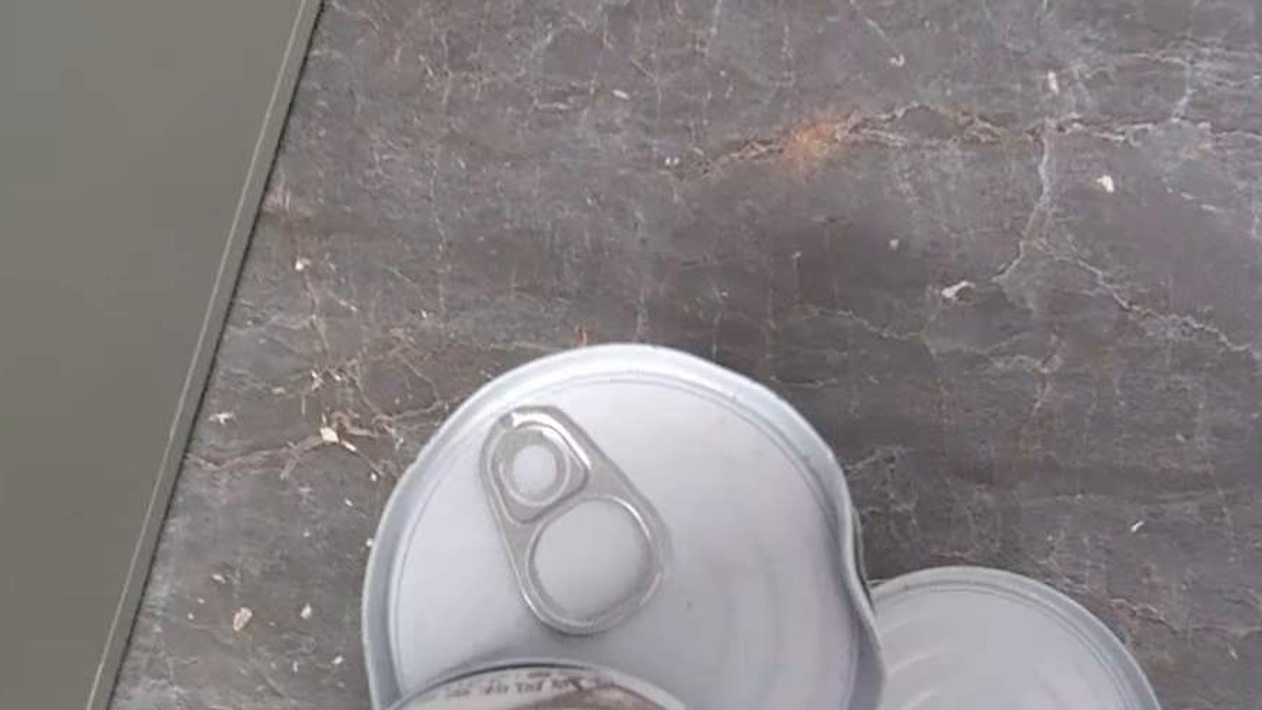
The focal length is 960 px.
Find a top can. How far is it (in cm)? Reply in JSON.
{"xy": [615, 517], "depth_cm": 14.0}
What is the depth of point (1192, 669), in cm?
24.0
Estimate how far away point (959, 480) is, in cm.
25.2
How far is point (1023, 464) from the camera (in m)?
0.25
